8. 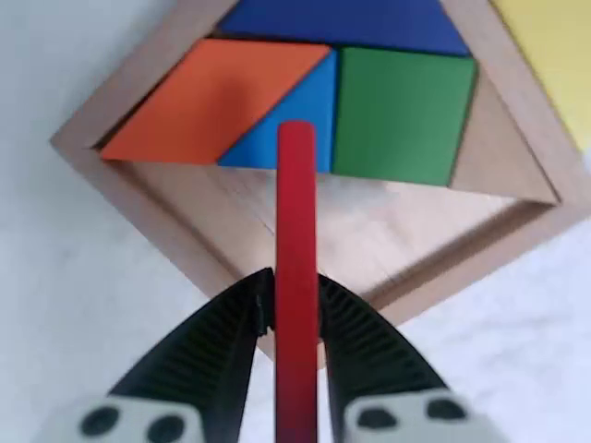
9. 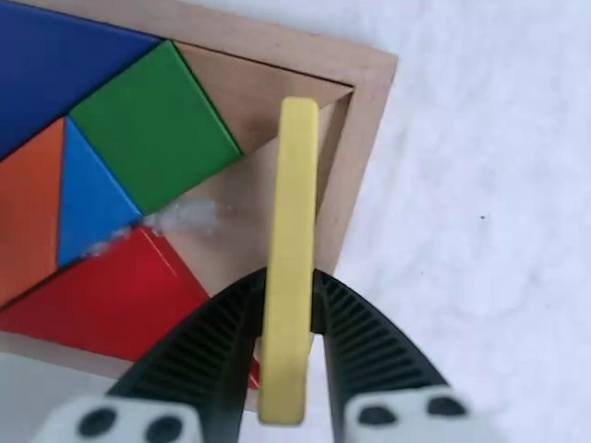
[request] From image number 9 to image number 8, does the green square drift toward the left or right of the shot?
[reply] right
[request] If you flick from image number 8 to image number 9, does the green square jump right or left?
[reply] left
